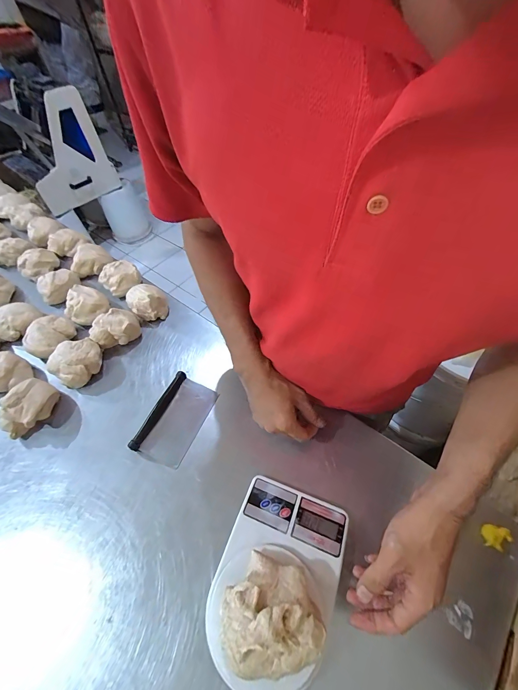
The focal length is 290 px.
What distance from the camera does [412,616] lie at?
0.955ft

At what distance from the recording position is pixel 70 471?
48.8 centimetres

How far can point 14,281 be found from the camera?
775 millimetres

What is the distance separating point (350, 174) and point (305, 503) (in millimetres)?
431

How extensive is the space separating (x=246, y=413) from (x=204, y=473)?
4.97 inches

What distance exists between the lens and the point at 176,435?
514 mm

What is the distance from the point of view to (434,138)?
13.3cm

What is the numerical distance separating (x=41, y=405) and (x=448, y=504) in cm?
63.4

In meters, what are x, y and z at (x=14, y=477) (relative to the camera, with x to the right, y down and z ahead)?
(-0.413, 0.225, 0.487)

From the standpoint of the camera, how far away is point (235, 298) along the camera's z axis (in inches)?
17.15

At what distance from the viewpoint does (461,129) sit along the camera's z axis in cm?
12.7

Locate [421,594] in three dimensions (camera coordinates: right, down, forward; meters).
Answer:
(0.162, 0.247, 0.285)

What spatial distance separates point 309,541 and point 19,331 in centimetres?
70.9

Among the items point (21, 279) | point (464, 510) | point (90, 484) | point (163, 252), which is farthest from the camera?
point (163, 252)

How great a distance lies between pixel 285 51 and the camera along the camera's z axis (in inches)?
5.80

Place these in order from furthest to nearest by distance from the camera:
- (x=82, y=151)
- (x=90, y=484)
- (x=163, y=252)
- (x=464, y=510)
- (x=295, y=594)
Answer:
(x=163, y=252) > (x=82, y=151) > (x=90, y=484) > (x=295, y=594) > (x=464, y=510)

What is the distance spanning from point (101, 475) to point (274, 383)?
331mm

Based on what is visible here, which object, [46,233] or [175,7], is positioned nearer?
[175,7]

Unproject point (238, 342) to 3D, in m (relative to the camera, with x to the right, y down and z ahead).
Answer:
(-0.033, -0.004, 0.451)

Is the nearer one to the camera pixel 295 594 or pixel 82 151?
pixel 295 594

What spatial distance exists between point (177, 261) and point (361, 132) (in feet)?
6.567

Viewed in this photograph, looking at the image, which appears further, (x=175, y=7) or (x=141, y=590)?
(x=141, y=590)

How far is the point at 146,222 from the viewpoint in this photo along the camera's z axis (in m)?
2.151
